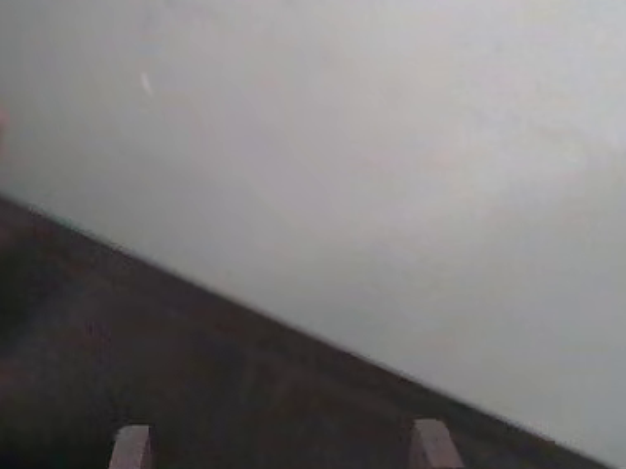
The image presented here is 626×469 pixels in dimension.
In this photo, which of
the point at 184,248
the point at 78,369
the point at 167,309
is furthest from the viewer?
the point at 184,248

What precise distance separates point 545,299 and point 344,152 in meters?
0.259

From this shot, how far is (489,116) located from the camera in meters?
0.660

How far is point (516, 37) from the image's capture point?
63.0 centimetres

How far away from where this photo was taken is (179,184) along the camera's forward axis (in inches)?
29.93

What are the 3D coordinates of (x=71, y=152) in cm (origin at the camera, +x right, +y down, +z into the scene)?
(-30.0, -10.2, 77.8)

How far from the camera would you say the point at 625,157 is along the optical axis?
647 millimetres

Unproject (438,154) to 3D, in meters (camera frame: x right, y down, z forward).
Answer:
(0.127, -0.083, 0.683)

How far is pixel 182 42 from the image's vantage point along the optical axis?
0.701 metres

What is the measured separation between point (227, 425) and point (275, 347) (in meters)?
0.083

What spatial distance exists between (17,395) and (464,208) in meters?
0.504

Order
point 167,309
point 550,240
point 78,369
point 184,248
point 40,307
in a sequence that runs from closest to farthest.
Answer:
point 78,369, point 40,307, point 167,309, point 550,240, point 184,248

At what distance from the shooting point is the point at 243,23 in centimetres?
68.0

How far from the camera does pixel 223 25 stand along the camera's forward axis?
68.4 cm

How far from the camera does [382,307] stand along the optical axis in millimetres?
755

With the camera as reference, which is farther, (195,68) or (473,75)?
(195,68)

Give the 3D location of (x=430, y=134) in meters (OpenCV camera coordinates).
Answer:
(0.118, -0.103, 0.678)

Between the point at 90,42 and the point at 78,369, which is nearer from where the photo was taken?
the point at 78,369

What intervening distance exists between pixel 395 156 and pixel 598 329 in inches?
10.79

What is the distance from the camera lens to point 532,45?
63.0 centimetres

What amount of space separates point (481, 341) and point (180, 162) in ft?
1.287

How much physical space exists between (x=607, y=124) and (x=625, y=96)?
2.9 cm

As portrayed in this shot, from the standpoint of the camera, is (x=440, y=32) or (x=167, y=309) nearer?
(x=167, y=309)
